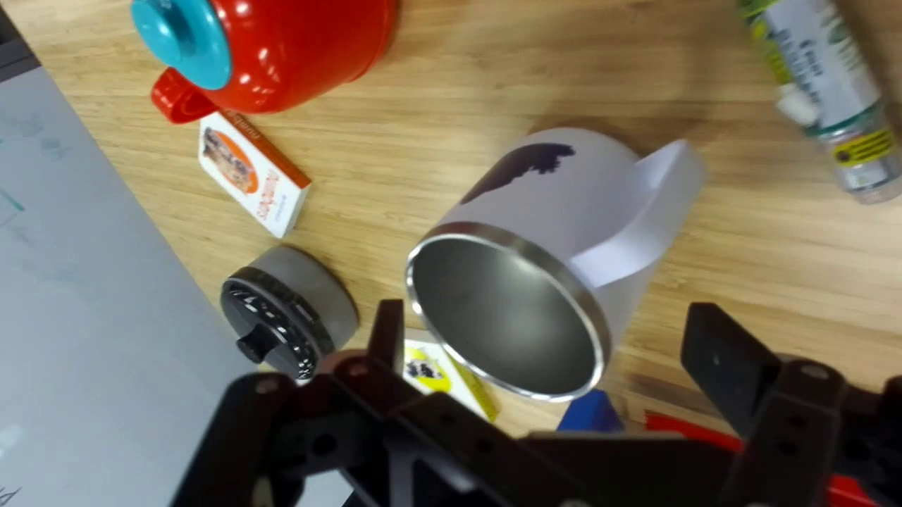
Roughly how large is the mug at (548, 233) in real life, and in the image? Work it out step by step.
Actual span ≈ 12.6 cm
Endpoints: (474, 372), (601, 135)
Apparent span = √((601 - 474)² + (372 - 135)²) = 269 px
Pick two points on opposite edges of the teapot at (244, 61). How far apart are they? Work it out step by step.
Actual span ≈ 9.7 cm
Endpoints: (162, 61), (375, 61)
Apparent span = 375 - 162 = 213 px
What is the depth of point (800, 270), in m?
0.233
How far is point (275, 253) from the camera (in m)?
0.489
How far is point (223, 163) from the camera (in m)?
0.442
